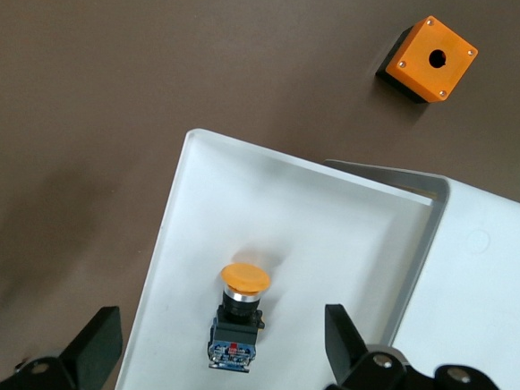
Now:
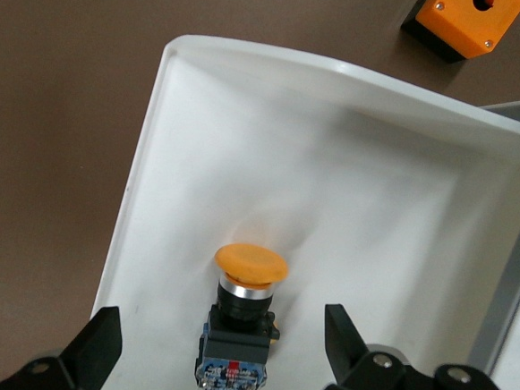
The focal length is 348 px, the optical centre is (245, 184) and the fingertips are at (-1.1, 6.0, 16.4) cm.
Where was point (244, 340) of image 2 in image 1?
[240, 329]
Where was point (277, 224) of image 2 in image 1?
[264, 250]
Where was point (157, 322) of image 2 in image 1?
[180, 317]
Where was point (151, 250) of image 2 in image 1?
[177, 268]
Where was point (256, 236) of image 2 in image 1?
[249, 258]
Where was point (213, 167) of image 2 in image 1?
[220, 212]
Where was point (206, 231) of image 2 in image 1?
[214, 255]
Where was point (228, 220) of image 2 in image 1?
[230, 248]
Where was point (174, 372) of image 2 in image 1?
[193, 351]
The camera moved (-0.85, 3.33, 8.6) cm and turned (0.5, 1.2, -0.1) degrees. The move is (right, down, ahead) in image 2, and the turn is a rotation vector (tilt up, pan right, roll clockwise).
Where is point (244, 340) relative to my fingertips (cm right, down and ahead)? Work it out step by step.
In image 1: (240, 329)
Lens distortion: small, but there's too little parallax to triangulate reliably
Depth ≈ 17.4 cm
Right of the camera = (x − centre x) × depth ÷ focal length = (244 − 245) × 17.4 ÷ 348 = 0.0 cm
Down from the camera = (y − centre y) × depth ÷ focal length = (340 − 184) × 17.4 ÷ 348 = 7.8 cm
From the fingertips = (right, down, depth) − fingertips = (0.0, 7.8, 17.4) − (-1.1, 6.0, 16.4) = (1.1, 1.8, 1.0) cm
Between the fingers? no
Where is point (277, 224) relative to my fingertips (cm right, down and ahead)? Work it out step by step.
In image 1: (264, 250)
Lens distortion: small
Corrected for the turn = (264, 250) rotated by (-0.5, -1.2, 0.1) degrees = (257, 253)
Parallax in y = 253 − 224 = 29 px
Pixels from centre = 253 − 184 = 69 px
Depth = (focal length × move down − pixels from centre × move ahead) ÷ parallax = (348 × 3.33 − 69 × 8.6) ÷ 29 = (1158.84 − 593.4) ÷ 29 = 565.44 ÷ 29 = 19.5 cm
Right of the camera = (x − centre x) × depth ÷ focal length = (277 − 245) × 19.5 ÷ 348 = 1.8 cm
Down from the camera = (y − centre y) × depth ÷ focal length = (224 − 184) × 19.5 ÷ 348 = 2.2 cm
From the fingertips = (right, down, depth) − fingertips = (1.8, 2.2, 19.5) − (-1.1, 6.0, 16.4) = (2.9, -3.8, 3.1) cm
Between the fingers? no
